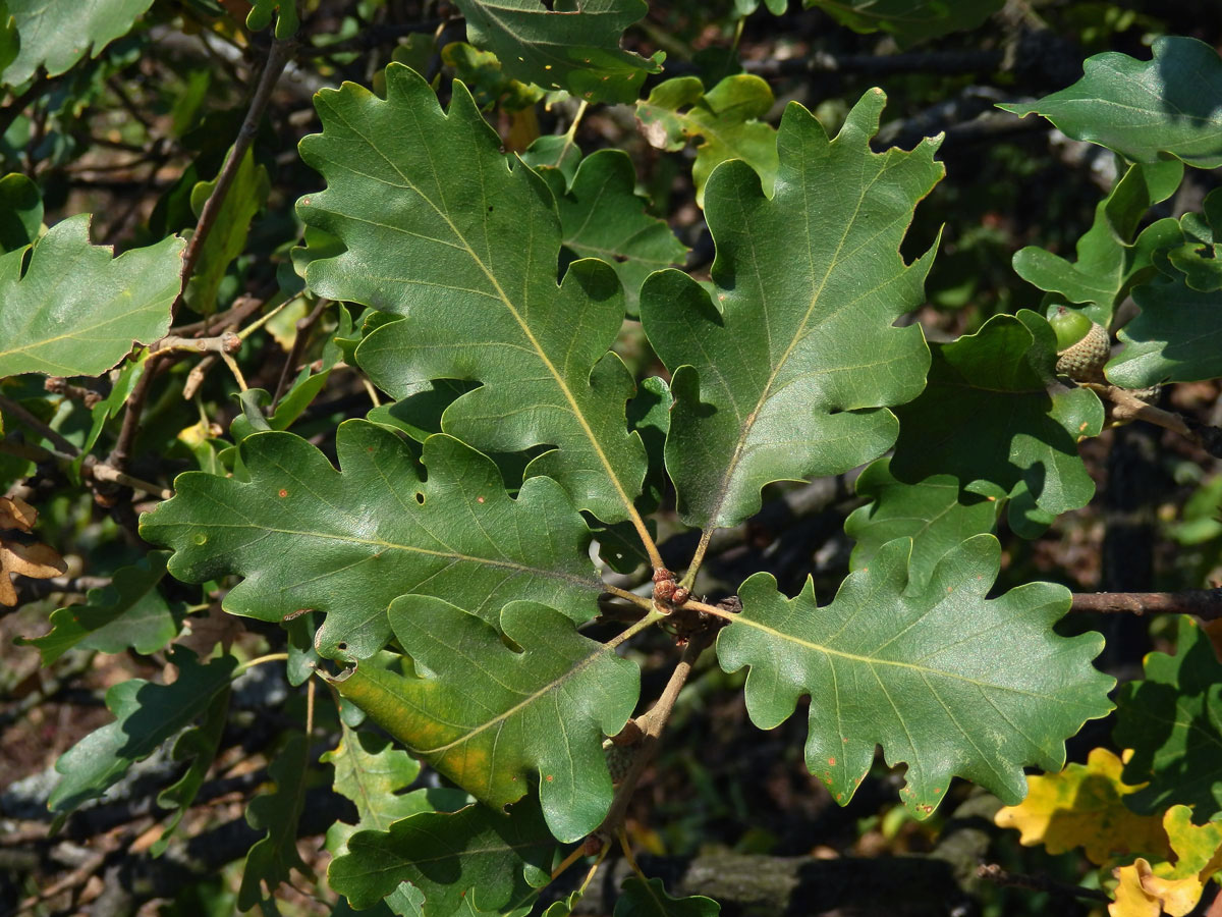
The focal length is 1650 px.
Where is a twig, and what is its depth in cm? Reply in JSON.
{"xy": [234, 157], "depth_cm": 37.1}
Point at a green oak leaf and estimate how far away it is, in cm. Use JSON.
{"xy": [372, 534], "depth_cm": 31.4}
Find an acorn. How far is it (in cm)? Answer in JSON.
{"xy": [1080, 344], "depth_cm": 35.3}
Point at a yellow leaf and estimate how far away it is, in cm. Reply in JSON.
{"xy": [1086, 813], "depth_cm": 41.6}
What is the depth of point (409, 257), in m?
0.321
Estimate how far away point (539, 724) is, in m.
0.305
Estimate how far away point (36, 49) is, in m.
0.404
